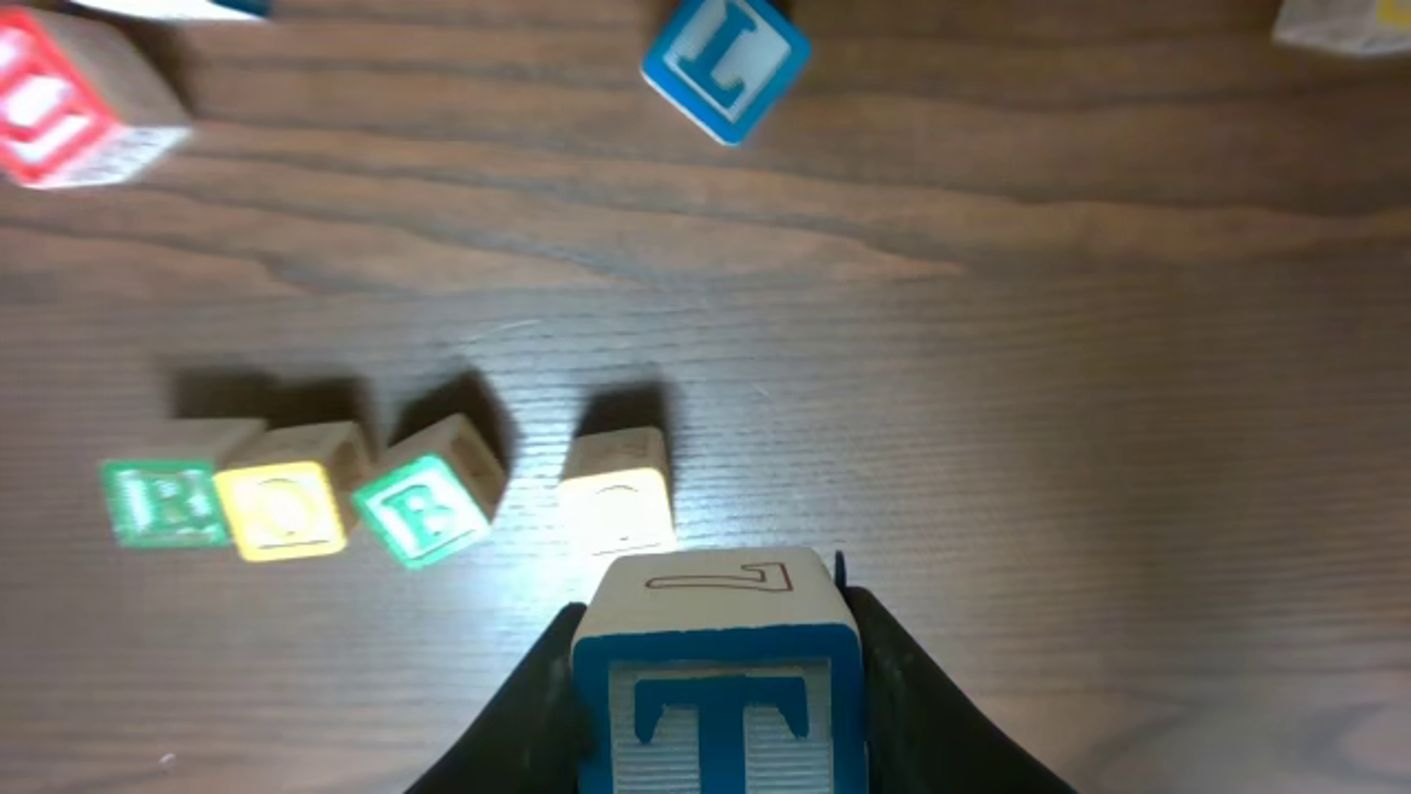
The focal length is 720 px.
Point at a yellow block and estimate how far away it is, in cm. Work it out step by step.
Position in the image: (276, 497)
Edges: (228, 518), (337, 505)
Apparent size = sqrt((337 - 228)**2 + (518 - 505)**2) = 110 px
Physical size ~ 3.2 cm
Depth = focal length * physical size / apparent size = 720 * 3.2 / 110 = 20.9 cm
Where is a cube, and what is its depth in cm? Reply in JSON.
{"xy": [159, 477], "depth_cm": 19.8}
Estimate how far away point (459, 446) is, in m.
0.214
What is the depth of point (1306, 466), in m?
0.247
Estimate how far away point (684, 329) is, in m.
0.221
